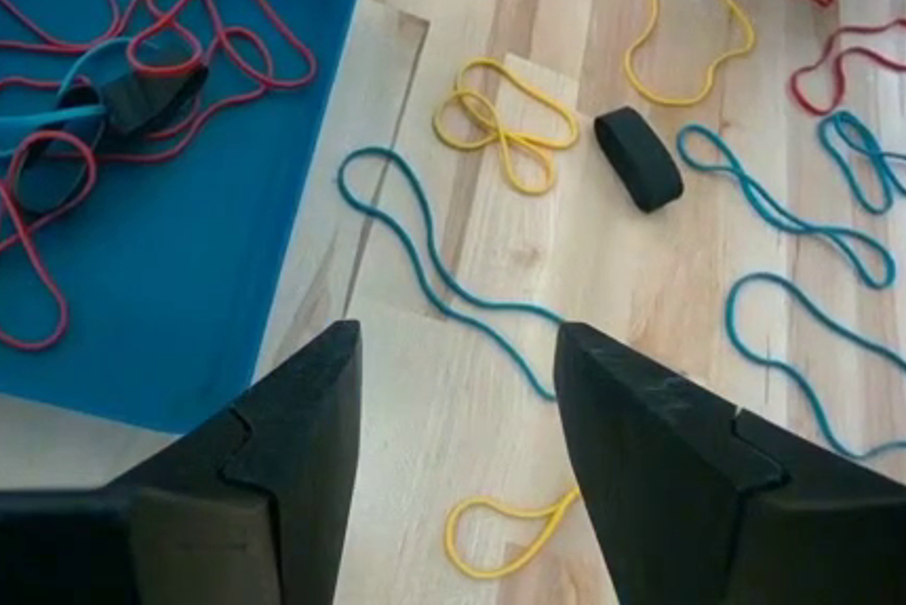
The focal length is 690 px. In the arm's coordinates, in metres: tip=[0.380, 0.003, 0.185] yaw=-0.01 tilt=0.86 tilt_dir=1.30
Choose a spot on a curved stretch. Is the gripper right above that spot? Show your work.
Curved stretch: pixel (742, 49)
Where the gripper would land: (297, 483)
Error right in the image ≈ 0.253 m
Error up in the image ≈ 0.258 m
Image right, in the arm's axes = (cos(yaw), sin(yaw)) = (cos(-0.01), sin(-0.01)) = (1.000, -0.010)
Image up, in the arm's axes = (-sin(yaw), cos(yaw)) = (0.010, 1.000)
Move = error right · image right + error up · image up = 0.253 · (1.000, -0.010) + 0.258 · (0.010, 1.000) = (0.256, 0.255) m
Target = tip + move = (0.380, 0.003) + (0.256, 0.255) = (0.636, 0.258) m
Distance to move = √(0.256² + 0.255²) = 0.361 m
Lined up (within 0.02 m)? 0.361 ≥ 0.02, so no
